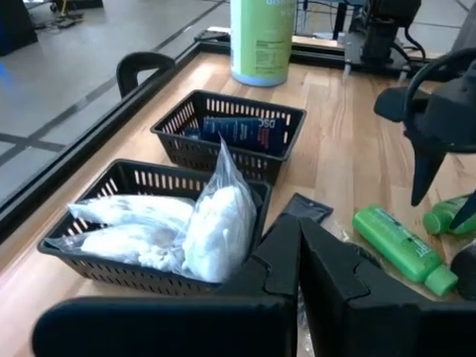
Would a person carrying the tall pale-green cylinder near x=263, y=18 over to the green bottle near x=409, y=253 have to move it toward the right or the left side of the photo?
right
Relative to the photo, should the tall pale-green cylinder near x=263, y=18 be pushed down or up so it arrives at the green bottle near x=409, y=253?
down
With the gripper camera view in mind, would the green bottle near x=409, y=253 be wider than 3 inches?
No.
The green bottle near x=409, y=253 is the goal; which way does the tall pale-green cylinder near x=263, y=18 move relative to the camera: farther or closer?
closer
